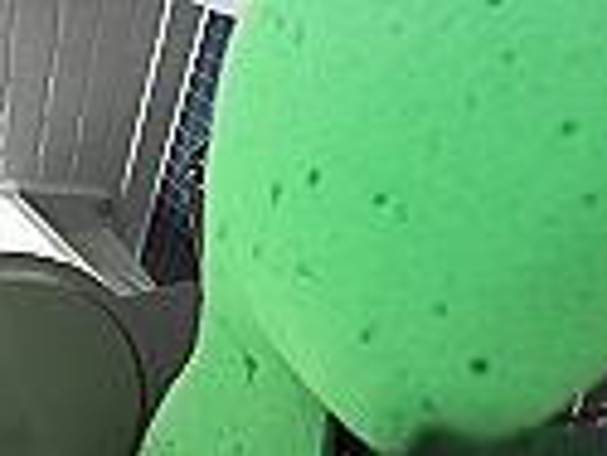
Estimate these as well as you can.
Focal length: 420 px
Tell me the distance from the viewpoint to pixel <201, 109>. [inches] 43.9
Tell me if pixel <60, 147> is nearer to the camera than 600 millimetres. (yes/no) No.
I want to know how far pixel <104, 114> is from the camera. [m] 1.043
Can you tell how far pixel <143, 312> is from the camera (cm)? 23.0
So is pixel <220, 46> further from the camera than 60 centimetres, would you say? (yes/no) Yes.
